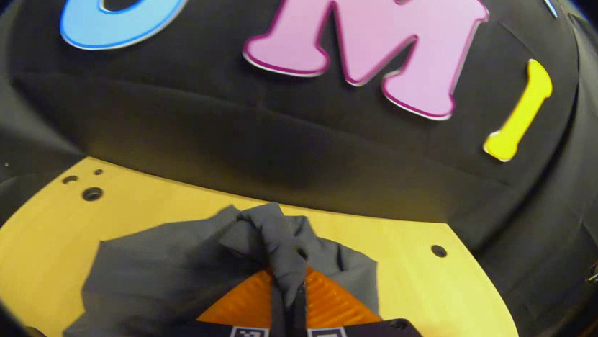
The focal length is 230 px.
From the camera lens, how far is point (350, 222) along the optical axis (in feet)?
1.699

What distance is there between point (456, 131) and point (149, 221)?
0.616 meters

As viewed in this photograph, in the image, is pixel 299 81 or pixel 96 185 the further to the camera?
pixel 96 185

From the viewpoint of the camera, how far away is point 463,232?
0.601m

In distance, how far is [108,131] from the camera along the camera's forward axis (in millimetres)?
356

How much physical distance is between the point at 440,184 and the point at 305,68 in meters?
0.404

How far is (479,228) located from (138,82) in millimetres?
1015

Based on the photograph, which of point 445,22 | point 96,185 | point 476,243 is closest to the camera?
point 445,22

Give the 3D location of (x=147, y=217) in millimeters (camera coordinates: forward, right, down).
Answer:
(366, -292, 110)

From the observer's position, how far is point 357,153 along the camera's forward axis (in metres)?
0.399

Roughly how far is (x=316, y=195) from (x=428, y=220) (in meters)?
0.356

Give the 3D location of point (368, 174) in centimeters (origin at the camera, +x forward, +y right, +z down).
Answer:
(43.4, 13.6, 1.4)

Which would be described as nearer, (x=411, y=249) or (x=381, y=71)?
(x=381, y=71)

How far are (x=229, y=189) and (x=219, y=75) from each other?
276 mm

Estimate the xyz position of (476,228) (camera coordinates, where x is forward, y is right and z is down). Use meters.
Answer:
(0.585, 0.601, 0.232)

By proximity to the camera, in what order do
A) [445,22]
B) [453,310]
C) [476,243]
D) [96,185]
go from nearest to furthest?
[445,22], [453,310], [96,185], [476,243]

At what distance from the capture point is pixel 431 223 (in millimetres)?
578

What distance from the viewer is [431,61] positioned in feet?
0.917

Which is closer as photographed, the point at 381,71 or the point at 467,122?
the point at 381,71

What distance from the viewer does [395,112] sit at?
0.341 metres

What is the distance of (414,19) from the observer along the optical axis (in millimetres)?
238

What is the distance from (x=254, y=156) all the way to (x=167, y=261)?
0.253 metres

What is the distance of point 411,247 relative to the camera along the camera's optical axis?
46.6 centimetres
